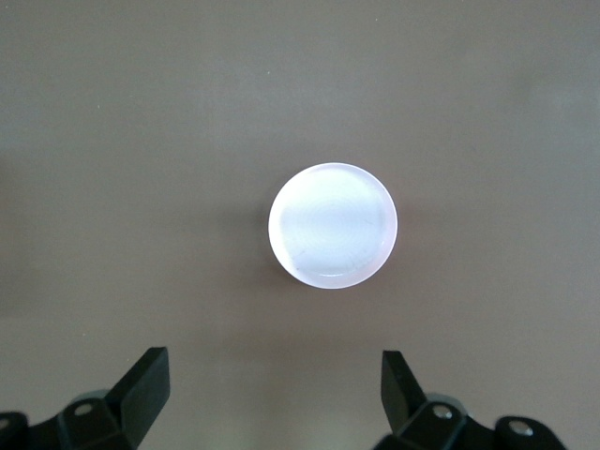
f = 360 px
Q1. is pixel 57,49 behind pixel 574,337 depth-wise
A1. No

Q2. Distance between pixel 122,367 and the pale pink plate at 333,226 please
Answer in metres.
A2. Around 0.41 m

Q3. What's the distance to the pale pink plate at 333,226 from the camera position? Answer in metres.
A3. Around 0.54 m

